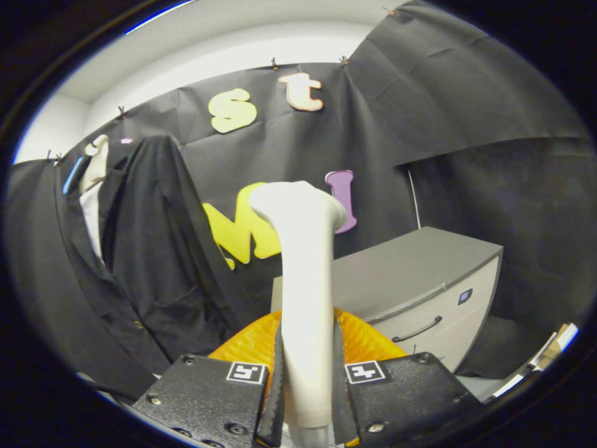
**Question:** The white garment steamer at <305, 276> and the dark garment at <152, 264>: which one is nearer to the camera?
**Answer:** The white garment steamer.

**Question:** Depth of the surface at <201, 138> minus depth of the surface at <359, 279>?
**Answer:** Approx. 23.7 cm.

**Question:** From the camera's point of view, which is nearer: the surface at <464, 220> or the grey cabinet at <419, 283>?
**Answer:** The grey cabinet at <419, 283>.

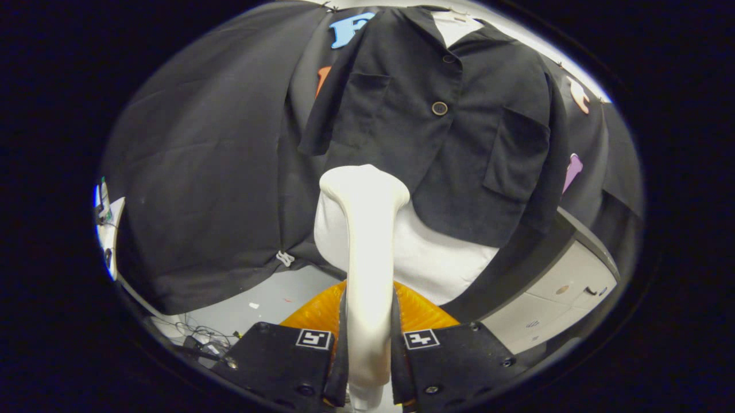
**Question:** The surface at <385, 275> and the white garment at <430, 258>: which one is nearer to the camera?
**Answer:** The surface at <385, 275>.

**Question:** Depth of the surface at <263, 209> minus depth of the surface at <436, 229>?
**Answer:** Approx. 65.3 cm.

**Question:** From the camera's point of view, which is nearer: the black short-sleeved shirt at <436, 132> or the garment steamer at <364, 252>?
**Answer:** The garment steamer.

